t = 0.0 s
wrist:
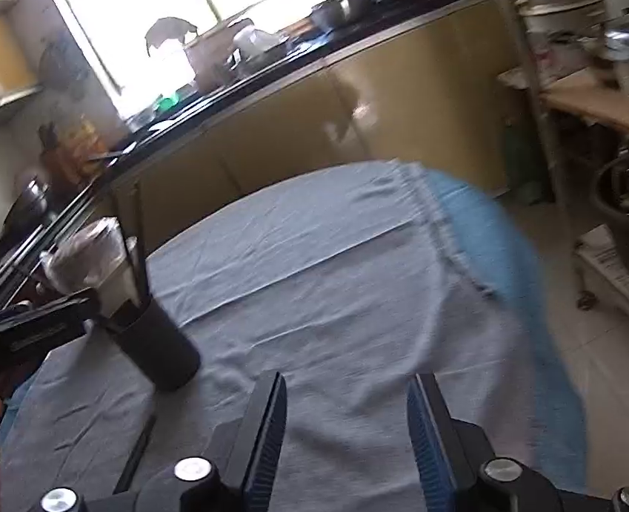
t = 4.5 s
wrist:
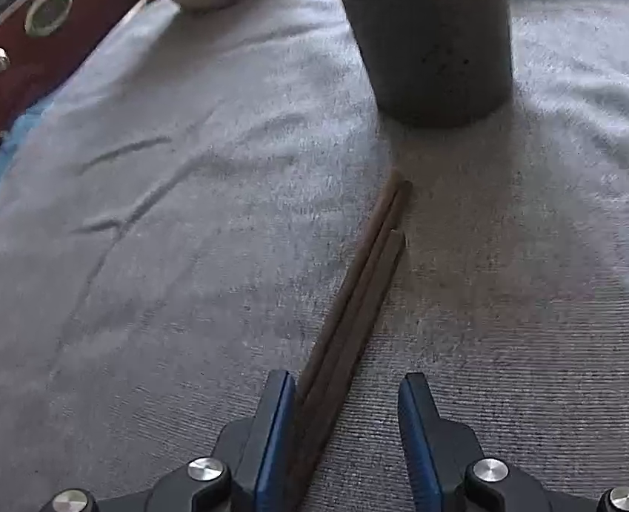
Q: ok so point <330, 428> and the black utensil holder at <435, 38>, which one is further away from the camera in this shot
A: The black utensil holder at <435, 38> is the more distant one.
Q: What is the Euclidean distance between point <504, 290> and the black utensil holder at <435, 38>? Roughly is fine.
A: Roughly 10 cm.
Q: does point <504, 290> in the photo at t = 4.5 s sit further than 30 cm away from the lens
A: no
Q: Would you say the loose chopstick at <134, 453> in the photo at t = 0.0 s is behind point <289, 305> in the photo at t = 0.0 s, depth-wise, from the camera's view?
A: no
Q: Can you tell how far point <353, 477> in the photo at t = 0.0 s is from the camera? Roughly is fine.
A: Point <353, 477> in the photo at t = 0.0 s sits about 31 cm away.
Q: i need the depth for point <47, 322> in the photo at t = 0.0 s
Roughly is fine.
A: I'd estimate 20 cm.
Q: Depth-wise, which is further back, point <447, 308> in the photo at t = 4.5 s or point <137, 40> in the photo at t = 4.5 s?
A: Point <137, 40> in the photo at t = 4.5 s is further away.
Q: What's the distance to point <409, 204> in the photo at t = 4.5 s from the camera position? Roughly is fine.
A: The depth is 19 cm.
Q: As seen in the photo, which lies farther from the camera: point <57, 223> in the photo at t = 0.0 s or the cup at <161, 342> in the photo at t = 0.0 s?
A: My answer is point <57, 223> in the photo at t = 0.0 s.
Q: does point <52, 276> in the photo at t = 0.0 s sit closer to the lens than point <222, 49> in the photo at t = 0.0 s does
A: yes
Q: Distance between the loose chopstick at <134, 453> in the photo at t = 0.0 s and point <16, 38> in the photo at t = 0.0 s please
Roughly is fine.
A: I'd say 202 cm.
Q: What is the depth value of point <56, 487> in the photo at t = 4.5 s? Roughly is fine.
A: Somewhere near 17 cm.
